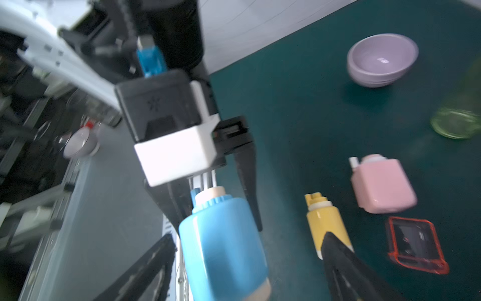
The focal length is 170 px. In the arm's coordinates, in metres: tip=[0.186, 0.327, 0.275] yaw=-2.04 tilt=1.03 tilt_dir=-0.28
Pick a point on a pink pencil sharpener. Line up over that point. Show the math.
Pink pencil sharpener: at (381, 185)
Where the gripper would land: (256, 245)
Offset right in the picture ≈ 0.149 m
Offset up in the picture ≈ 0.078 m
Picture right, in the arm's axes = (cos(yaw), sin(yaw)) = (cos(-2.04), sin(-2.04)) = (-0.452, -0.892)
Picture up, in the arm's axes = (-sin(yaw), cos(yaw)) = (0.892, -0.452)
Move = offset right · picture right + offset up · picture up = 0.149 · (-0.452, -0.892) + 0.078 · (0.892, -0.452) = (0.002, -0.168) m
New position = tip + move = (0.186, 0.327) + (0.002, -0.168) = (0.188, 0.159) m
Length of the move = √(0.002² + (-0.168)²) = 0.168 m
Lined up already (within 0.02 m)? 0.168 ≥ 0.02, so no
